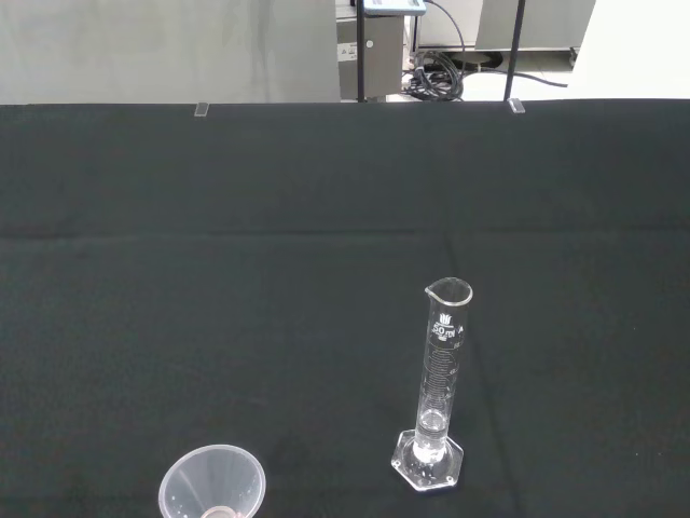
In this image, is the spot at pixel (97,458) over 0.3 meters away from the camera? -> yes
I'd like to know which is nearer the camera: the spot at pixel (55,285) or the spot at pixel (643,408). Reply in plain English. -> Checking the spot at pixel (55,285) against the spot at pixel (643,408), the one with less depth is the spot at pixel (643,408).
Estimate the extra distance from the camera to the spot at pixel (602,191) compared with the spot at pixel (620,412). Reply in plain English. -> In this image, the spot at pixel (602,191) is behind the spot at pixel (620,412) by roughly 0.271 meters.
The spot at pixel (584,321) closer than 0.32 meters to the lens? -> no
depth of the spot at pixel (387,341)
Reply in plain English. -> From the viewpoint of this photo, the spot at pixel (387,341) is 0.670 meters away.
Tell me the distance between the spot at pixel (602,191) and the spot at pixel (387,341). Reply in plain English. -> The Euclidean distance from the spot at pixel (602,191) to the spot at pixel (387,341) measures 0.401 meters.
What's the distance between the spot at pixel (97,458) and the spot at pixel (643,408)? Reply in plain English. -> Straight-line distance, the spot at pixel (97,458) to the spot at pixel (643,408): 0.488 meters.
